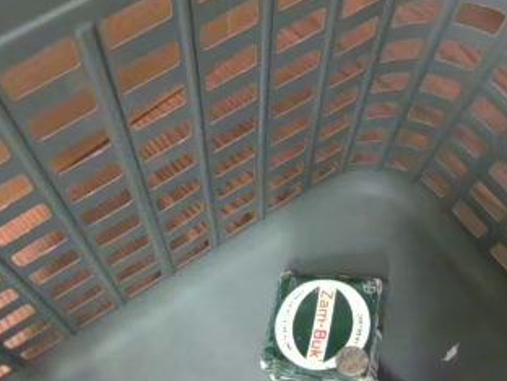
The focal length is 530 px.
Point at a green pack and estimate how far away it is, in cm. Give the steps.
Pixel: (324, 324)
Opposite edges: (270, 324), (380, 333)
Span in the image = sqrt((380 - 270)^2 + (333 - 324)^2) = 110 px
Real span: about 6.4 cm
Distance from the camera = focal length * real span / span in the image = 530 * 6.4 / 110 = 30.8 cm
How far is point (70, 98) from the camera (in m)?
0.18
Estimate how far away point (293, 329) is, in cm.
31.4
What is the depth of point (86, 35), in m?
0.17
